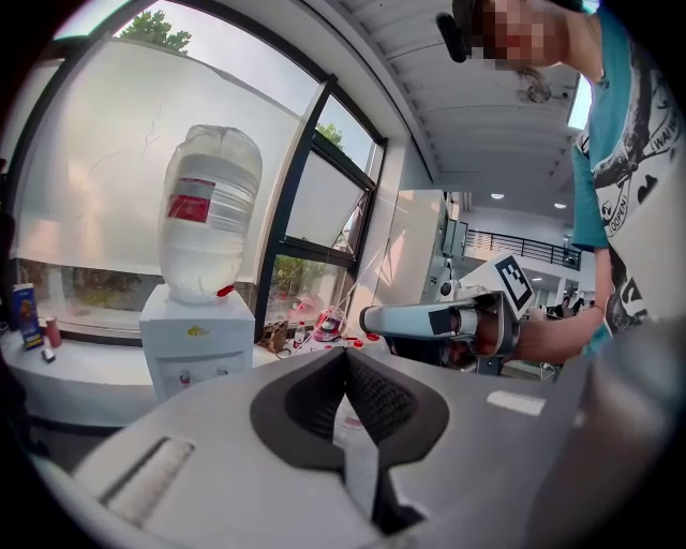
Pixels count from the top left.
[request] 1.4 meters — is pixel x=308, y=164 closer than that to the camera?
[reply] yes
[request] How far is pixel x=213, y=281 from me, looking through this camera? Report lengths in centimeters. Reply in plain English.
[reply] From the lens, pixel x=213, y=281 is about 34.5 centimeters away.
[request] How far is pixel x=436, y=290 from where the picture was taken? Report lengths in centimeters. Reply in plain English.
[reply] Pixel x=436, y=290 is at a depth of 159.5 centimeters.
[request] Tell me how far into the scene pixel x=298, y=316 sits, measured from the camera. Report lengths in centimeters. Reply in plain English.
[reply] Pixel x=298, y=316 lies at roughly 153.1 centimeters from the camera.
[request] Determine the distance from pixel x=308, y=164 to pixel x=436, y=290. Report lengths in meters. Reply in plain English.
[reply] The segment joining pixel x=308, y=164 and pixel x=436, y=290 has a length of 1.692 meters.
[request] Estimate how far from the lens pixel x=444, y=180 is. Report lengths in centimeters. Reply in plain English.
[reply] Looking through the camera, pixel x=444, y=180 is about 222.0 centimeters away.
